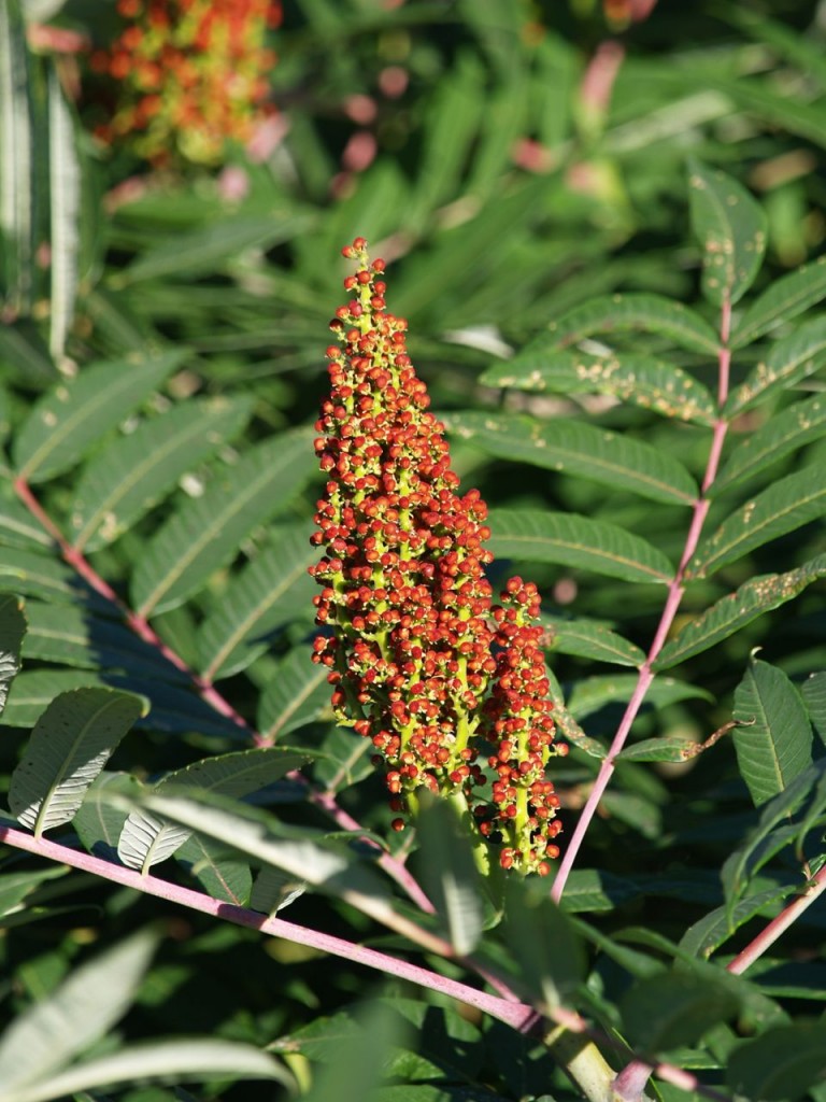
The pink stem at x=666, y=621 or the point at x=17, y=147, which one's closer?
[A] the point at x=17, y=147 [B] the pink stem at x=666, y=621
B
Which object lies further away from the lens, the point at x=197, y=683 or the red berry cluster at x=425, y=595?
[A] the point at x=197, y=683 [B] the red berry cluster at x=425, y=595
A
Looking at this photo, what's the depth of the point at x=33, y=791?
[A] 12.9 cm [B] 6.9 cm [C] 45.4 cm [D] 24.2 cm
C
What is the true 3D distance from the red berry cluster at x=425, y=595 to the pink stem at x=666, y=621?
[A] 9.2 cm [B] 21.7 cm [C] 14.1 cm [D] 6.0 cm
A
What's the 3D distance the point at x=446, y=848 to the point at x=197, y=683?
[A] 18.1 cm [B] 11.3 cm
A
